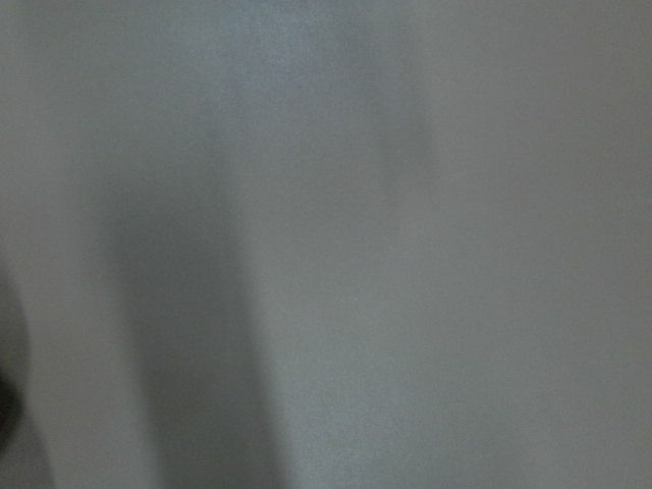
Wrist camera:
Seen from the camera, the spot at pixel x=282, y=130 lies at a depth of 35.0 cm.
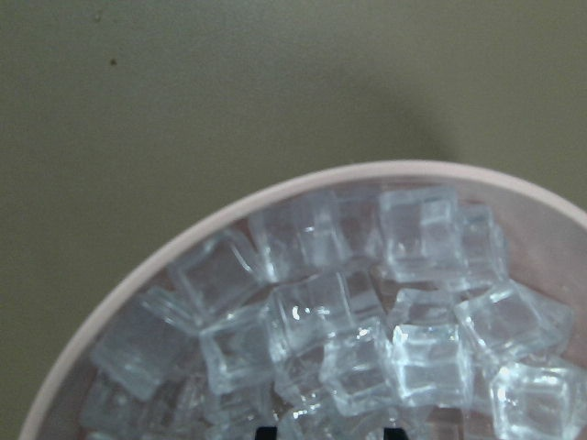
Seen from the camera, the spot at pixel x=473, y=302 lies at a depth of 14.8 cm.
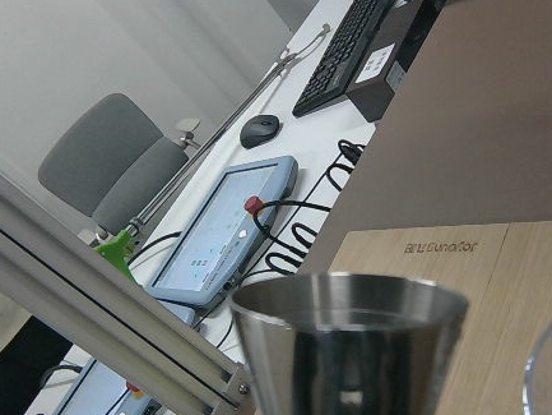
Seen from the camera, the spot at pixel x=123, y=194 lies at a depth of 217.8 cm.
